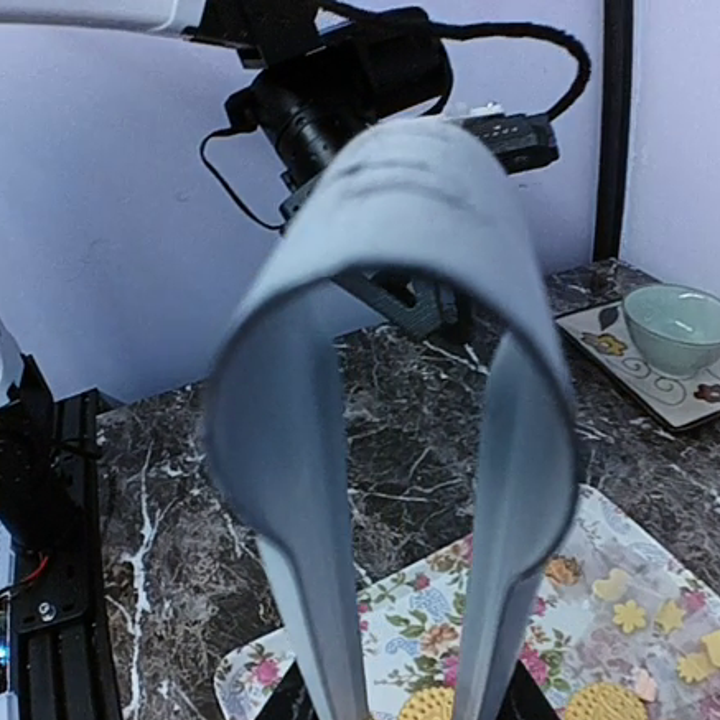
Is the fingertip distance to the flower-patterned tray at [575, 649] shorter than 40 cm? Yes
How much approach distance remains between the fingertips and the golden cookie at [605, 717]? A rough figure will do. 10 cm
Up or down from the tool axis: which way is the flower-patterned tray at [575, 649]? Down
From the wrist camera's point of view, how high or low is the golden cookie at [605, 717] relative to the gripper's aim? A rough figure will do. Down 18 cm
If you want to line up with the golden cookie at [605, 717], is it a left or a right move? Right
